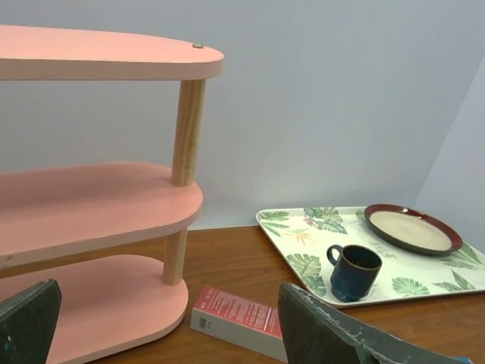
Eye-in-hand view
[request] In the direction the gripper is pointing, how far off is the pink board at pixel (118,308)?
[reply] Approximately 188 millimetres.
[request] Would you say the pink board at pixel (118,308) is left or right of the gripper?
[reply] Pretty sure it's left.
